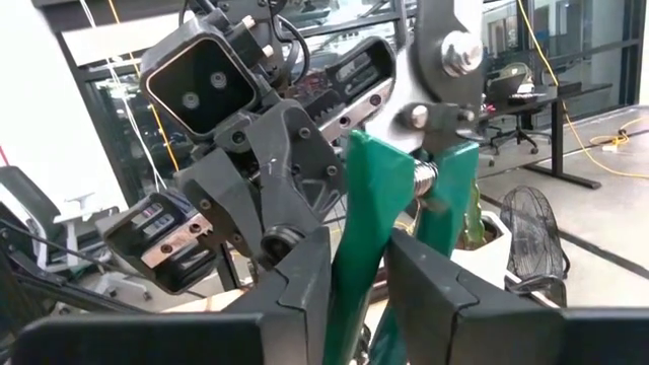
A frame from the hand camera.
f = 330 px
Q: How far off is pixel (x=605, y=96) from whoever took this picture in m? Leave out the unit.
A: 4.30
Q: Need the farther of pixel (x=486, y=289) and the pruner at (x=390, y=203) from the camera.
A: pruner at (x=390, y=203)
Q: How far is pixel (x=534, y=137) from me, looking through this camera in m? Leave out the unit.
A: 3.78
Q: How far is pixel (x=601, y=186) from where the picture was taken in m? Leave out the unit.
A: 2.57
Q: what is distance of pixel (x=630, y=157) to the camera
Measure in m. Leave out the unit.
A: 2.94
